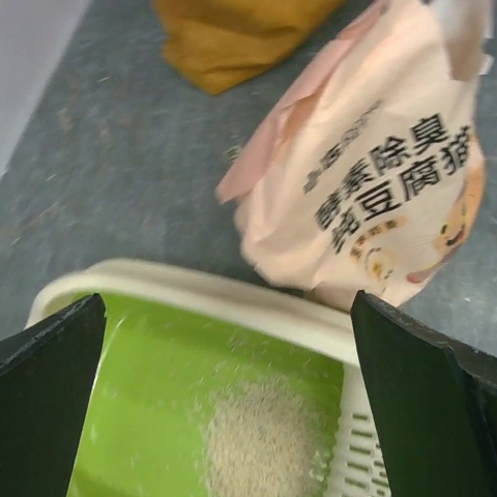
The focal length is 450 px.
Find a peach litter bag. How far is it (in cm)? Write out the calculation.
Pixel: (353, 180)
Opposite edges: (276, 285), (490, 29)
Size in the image = sqrt((490 - 276)**2 + (285 - 29)**2) = 334 px
Real size ~ 22.4 cm
Depth = focal length * real size / size in the image = 450 * 22.4 / 334 = 30.2 cm
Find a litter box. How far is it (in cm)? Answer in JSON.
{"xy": [206, 333], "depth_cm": 47.3}
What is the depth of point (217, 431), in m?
0.45
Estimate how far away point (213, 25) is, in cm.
48.9
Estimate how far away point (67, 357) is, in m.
0.12
